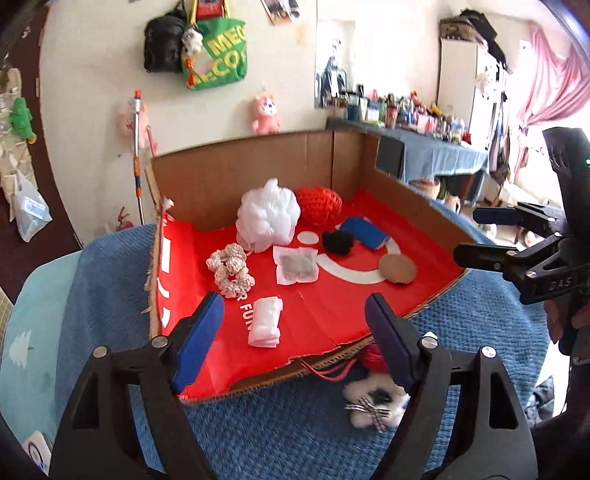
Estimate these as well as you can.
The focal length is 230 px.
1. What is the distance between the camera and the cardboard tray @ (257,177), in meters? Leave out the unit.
0.333
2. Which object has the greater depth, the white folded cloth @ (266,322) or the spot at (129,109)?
spot at (129,109)
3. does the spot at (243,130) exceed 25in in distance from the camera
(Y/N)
Y.
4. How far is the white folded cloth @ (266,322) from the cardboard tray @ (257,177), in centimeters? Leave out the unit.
21.6
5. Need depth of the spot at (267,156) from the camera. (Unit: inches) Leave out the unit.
12.6
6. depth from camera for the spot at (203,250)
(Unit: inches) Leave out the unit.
11.8
